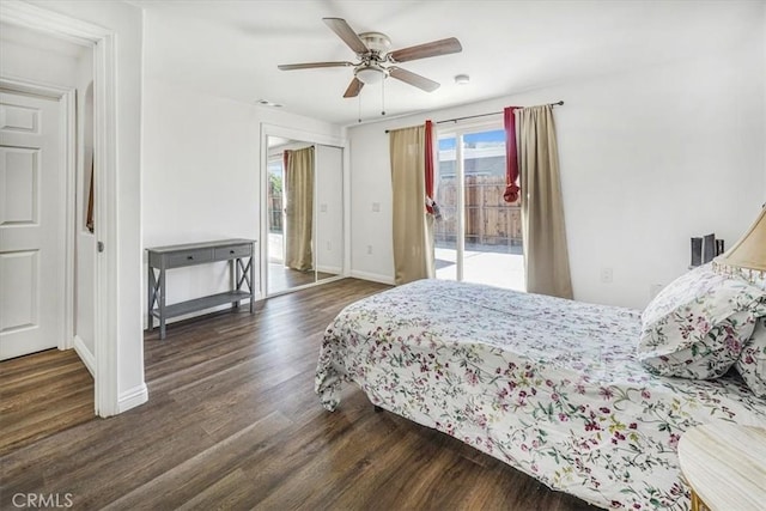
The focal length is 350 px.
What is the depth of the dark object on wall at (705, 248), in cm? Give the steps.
Opposite edges: (690, 250), (724, 250)
Actual size ≈ 27.3 cm
Size in the image = 724 - 690 = 34 px
Depth = focal length × actual size / size in the image = 350 × 27.3 / 34 = 281.0 cm
